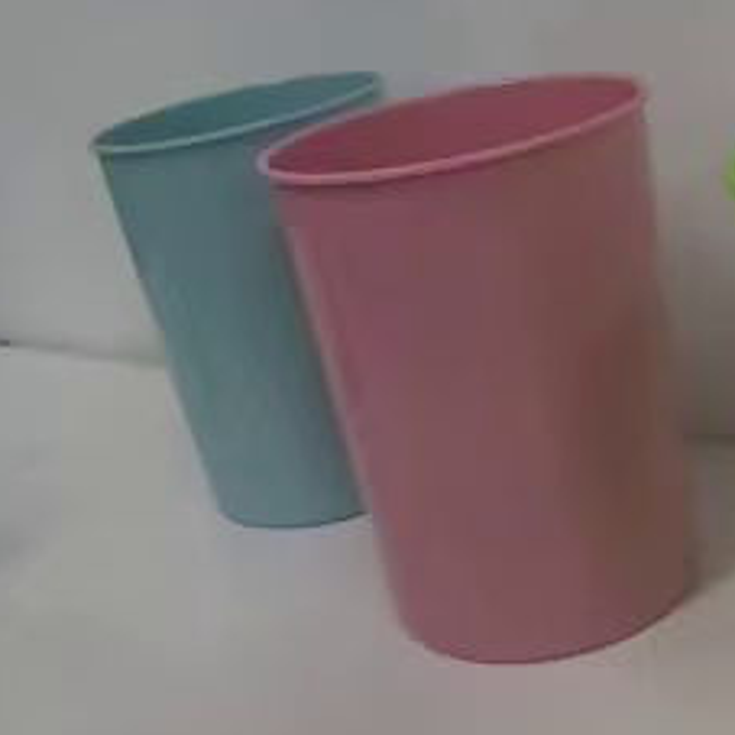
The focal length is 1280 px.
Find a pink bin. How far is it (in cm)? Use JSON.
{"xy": [493, 328], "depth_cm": 46.0}
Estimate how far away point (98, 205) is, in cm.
92.1
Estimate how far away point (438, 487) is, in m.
0.508
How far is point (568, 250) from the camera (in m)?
0.458
